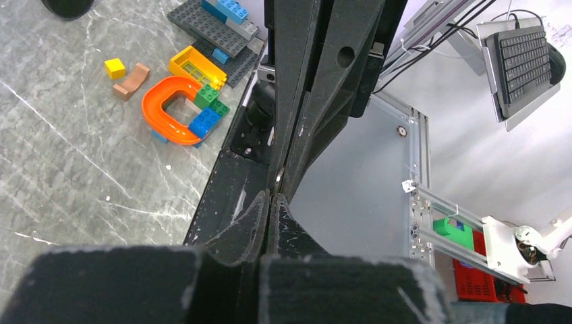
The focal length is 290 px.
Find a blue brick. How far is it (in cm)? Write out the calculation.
Location: (205, 121)
Edges: (194, 133), (214, 111)
Size in pixels = sqrt((214 - 194)^2 + (133 - 111)^2) = 30 px
True size: about 5.5 cm
Distance = focal length * true size / size in pixels = 290 * 5.5 / 30 = 53.2 cm
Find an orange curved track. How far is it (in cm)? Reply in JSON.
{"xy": [175, 86], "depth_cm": 54.7}
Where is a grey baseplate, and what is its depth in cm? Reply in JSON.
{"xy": [189, 16], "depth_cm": 63.2}
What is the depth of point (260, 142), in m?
0.62
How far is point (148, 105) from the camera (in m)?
0.51
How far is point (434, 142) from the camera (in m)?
1.26
